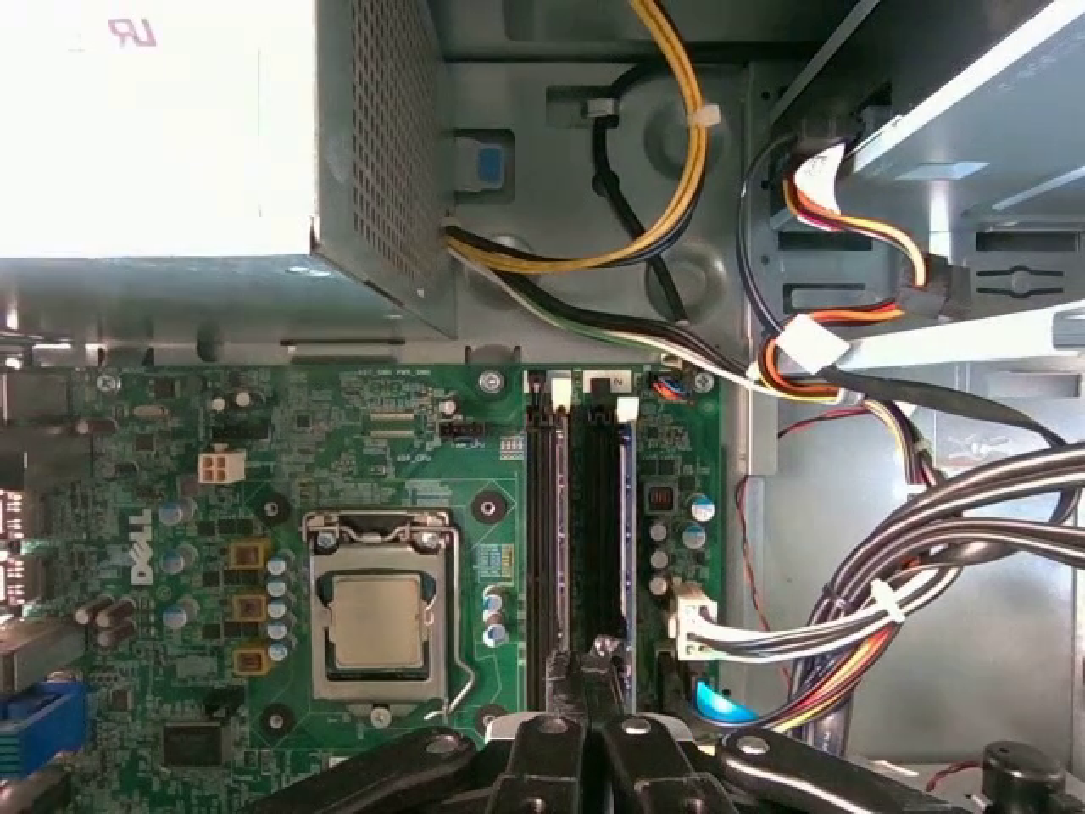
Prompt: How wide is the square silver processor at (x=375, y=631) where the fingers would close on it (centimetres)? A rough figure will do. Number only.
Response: 3

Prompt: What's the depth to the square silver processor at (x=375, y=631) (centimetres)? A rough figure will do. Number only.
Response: 23

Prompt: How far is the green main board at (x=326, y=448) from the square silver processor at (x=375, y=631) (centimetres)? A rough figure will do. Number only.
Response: 6

